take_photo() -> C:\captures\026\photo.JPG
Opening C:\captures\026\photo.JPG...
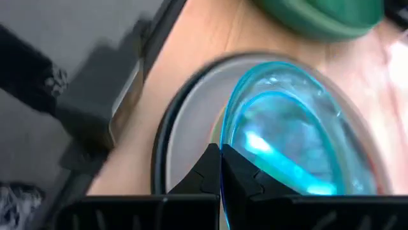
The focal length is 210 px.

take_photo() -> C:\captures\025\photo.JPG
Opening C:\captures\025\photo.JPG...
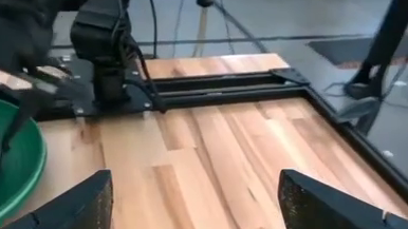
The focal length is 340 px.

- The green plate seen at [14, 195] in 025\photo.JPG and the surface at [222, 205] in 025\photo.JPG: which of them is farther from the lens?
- the surface at [222, 205] in 025\photo.JPG
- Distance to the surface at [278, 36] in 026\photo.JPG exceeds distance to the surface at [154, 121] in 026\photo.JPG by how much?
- 99 mm
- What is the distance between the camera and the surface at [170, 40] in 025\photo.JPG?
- 2511 mm
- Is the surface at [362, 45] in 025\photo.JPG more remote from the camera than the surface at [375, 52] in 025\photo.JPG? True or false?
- true
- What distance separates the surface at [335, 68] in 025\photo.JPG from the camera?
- 2683 mm
